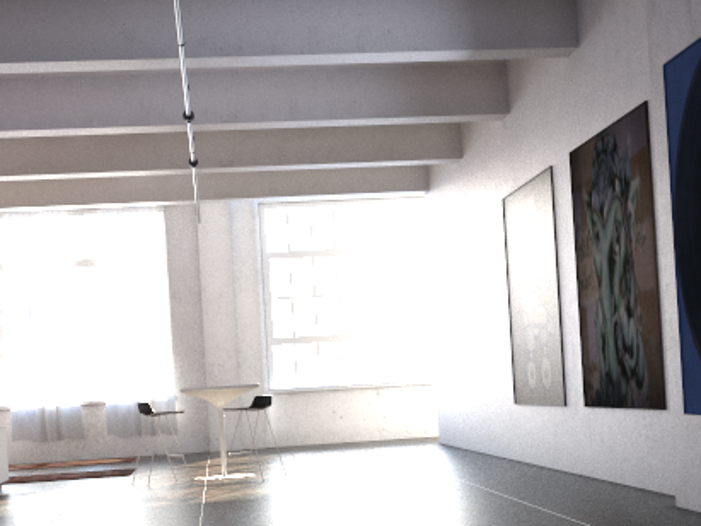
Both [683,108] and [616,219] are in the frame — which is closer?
[683,108]

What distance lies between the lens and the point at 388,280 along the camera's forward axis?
23.6 m

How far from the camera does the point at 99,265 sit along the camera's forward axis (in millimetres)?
23100

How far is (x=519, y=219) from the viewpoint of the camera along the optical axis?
48.4ft

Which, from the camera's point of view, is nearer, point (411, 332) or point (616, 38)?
point (616, 38)

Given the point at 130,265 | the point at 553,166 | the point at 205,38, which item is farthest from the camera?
the point at 130,265

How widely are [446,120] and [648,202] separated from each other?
5109 millimetres

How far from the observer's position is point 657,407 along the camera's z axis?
10.3 metres

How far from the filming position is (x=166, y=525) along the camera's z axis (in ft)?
33.8

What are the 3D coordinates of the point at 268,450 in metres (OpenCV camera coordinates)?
(-1.20, 2.75, 22.19)

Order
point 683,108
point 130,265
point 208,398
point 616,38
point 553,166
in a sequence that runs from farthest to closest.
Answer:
point 130,265 → point 208,398 → point 553,166 → point 616,38 → point 683,108

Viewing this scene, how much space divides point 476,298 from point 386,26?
233 inches

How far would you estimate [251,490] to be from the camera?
13.3m

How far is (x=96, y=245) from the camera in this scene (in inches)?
911

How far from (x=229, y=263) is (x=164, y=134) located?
5622 millimetres

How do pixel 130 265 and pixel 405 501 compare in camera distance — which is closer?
pixel 405 501

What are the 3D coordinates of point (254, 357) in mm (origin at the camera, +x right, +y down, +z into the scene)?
(-1449, 1448, 23081)

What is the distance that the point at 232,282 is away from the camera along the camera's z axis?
23.0m

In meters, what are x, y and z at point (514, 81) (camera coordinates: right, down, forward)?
(1.59, -1.76, 14.73)

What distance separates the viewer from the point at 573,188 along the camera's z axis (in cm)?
1248

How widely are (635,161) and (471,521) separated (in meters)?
3.04

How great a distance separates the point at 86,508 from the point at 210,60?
3.77m

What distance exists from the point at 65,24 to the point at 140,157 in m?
5.81
